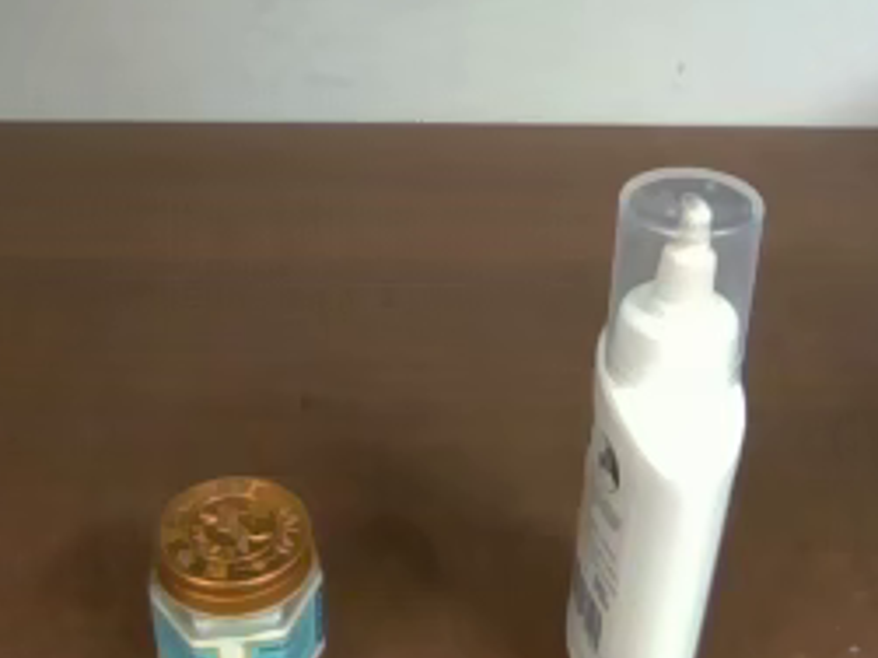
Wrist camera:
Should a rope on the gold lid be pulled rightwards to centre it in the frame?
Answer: yes
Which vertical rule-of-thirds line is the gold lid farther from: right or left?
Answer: right
